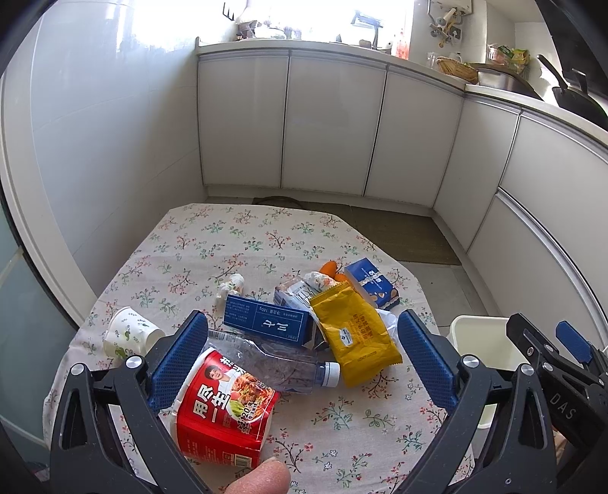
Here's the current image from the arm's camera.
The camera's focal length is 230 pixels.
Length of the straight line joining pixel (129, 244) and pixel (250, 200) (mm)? ~667 mm.
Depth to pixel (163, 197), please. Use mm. ~731 mm.
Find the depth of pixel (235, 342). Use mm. ~256 mm.
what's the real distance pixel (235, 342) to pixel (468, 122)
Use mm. ~1162 mm.
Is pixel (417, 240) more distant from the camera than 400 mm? Yep.
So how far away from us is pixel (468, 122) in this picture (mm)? ~738 mm.
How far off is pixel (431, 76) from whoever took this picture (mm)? ~688 mm.
